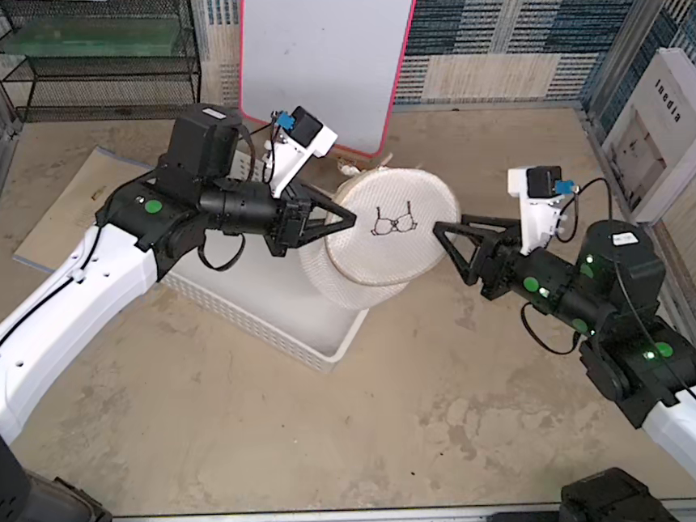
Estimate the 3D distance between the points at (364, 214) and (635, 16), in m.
0.732
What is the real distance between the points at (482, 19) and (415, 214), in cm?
56.6
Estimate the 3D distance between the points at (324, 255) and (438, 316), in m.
0.339
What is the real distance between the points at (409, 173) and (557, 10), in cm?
62.1
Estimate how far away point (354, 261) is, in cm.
71.5
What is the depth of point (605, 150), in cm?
117.6
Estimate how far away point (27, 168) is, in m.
1.144
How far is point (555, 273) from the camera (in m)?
0.629
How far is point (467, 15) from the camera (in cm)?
111.8
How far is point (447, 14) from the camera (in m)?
1.116
